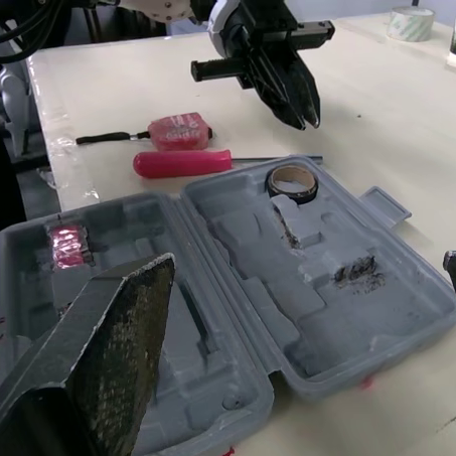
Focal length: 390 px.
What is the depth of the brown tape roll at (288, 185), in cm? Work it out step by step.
Actual size ≈ 4.1 cm
Edges: (267, 185), (317, 185)
Size in the image = 317 − 267 = 50 px
Depth = focal length × actual size ÷ size in the image = 390 × 4.1 ÷ 50 = 32.0 cm
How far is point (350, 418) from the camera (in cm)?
19.4
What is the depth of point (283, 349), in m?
0.208
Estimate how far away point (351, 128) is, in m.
0.418
